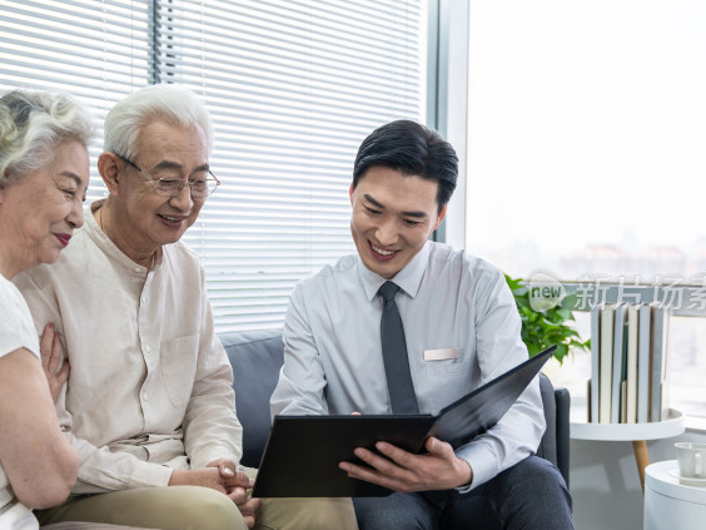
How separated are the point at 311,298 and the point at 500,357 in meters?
0.48

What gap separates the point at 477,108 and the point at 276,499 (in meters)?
2.42

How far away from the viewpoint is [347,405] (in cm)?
207

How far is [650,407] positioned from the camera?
2720 millimetres

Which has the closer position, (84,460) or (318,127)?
(84,460)

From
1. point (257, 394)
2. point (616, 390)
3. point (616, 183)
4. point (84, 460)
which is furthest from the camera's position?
point (616, 183)

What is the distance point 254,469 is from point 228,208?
110 cm

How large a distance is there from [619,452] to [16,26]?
242 cm

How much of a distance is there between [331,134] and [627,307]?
1.25m

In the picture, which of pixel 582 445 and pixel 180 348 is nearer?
pixel 180 348

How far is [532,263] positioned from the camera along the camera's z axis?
354 cm

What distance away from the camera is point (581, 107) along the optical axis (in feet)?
11.1

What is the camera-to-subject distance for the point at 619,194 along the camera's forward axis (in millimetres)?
3299

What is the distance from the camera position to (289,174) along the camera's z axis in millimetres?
3074

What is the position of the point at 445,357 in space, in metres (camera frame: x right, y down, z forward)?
(0.22, 0.22, 2.05)

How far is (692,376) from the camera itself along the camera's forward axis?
318cm

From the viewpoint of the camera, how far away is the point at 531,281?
3.45 meters

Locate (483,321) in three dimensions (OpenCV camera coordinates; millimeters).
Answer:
(314, 136, 2061)

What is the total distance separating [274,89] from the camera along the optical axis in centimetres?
299

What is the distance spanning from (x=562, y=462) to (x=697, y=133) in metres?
1.39

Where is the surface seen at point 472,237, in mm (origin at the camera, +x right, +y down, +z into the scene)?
(523, -120, 3770)

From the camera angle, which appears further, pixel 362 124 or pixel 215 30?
pixel 362 124

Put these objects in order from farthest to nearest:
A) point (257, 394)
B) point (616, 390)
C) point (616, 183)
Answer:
point (616, 183), point (616, 390), point (257, 394)
